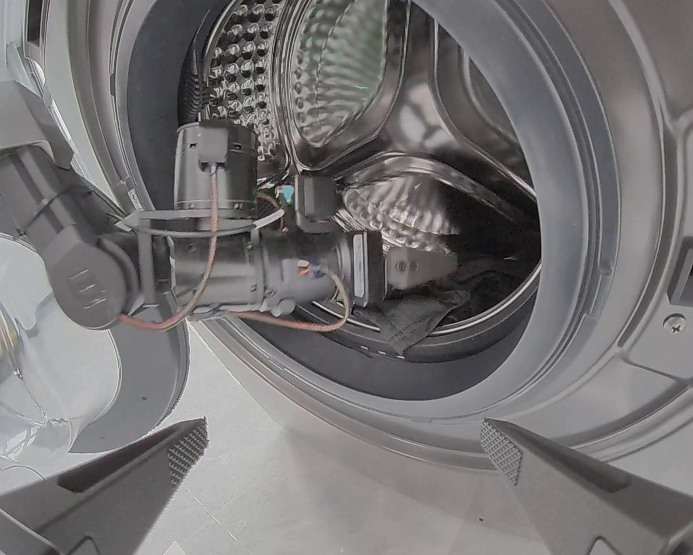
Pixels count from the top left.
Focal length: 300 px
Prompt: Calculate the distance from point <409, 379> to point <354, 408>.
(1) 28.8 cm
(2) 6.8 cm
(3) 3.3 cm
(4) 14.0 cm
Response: 2

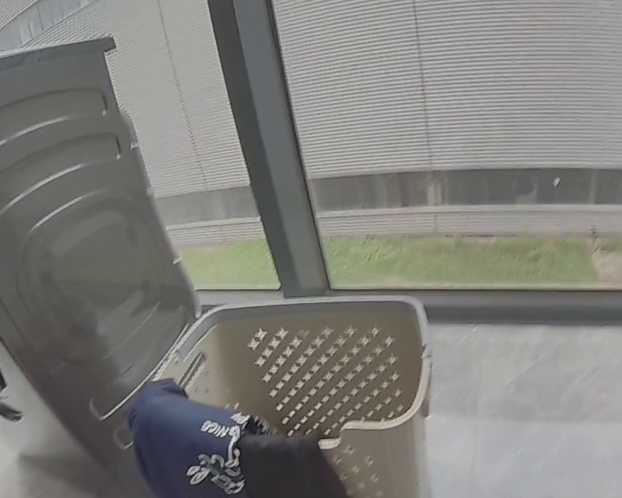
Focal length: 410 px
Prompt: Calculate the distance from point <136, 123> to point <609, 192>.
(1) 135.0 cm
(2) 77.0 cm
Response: 1

